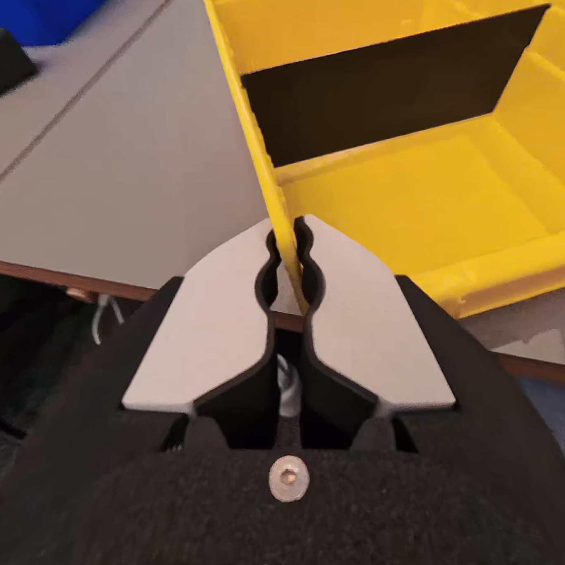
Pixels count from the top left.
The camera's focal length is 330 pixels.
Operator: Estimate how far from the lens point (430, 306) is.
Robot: Around 8.4 cm.
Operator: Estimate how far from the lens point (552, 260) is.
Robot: Around 13.0 cm.
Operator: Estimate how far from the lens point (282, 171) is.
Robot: Around 25.1 cm.
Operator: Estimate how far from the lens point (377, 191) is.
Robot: Around 23.2 cm.
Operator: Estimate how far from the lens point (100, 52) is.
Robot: Around 44.7 cm.
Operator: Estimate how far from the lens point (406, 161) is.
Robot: Around 24.0 cm.
